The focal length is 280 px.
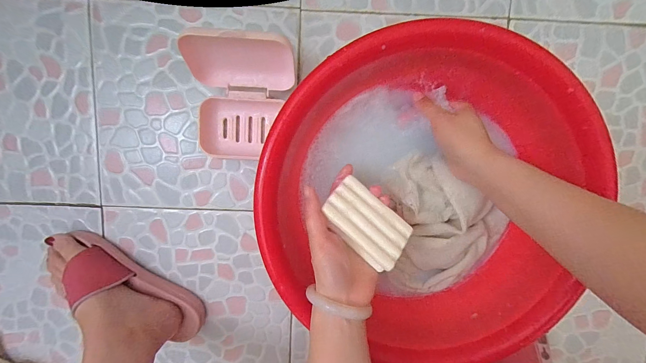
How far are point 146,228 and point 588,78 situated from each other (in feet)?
2.272

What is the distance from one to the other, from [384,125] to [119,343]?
1.406ft

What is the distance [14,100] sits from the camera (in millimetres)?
402

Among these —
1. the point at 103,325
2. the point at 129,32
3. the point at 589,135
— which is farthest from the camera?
the point at 129,32

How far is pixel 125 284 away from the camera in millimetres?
401

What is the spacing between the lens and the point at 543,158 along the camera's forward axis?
0.331m

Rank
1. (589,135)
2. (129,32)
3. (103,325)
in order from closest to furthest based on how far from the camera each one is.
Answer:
(589,135) → (103,325) → (129,32)

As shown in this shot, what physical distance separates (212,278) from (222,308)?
0.050 m

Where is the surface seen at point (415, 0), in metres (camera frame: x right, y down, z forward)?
(0.130, -0.253, 0.391)

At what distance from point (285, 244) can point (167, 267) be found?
0.792 ft

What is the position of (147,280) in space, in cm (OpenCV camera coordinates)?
(-26.3, 14.9, 42.1)

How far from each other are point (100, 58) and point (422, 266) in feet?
1.775

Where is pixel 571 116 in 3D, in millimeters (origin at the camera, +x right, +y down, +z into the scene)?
(255, -67, 287)

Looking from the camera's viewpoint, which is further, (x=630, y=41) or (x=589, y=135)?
(x=630, y=41)

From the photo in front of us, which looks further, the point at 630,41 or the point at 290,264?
the point at 630,41

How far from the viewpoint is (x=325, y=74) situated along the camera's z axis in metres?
0.278

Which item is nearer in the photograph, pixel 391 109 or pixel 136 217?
pixel 391 109

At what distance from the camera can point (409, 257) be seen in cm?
38.9

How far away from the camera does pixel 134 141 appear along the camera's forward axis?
41.4 cm

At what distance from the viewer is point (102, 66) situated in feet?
1.312

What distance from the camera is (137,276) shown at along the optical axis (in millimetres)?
417

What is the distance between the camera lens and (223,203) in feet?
1.409

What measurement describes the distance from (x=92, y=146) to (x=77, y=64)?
11.6 centimetres
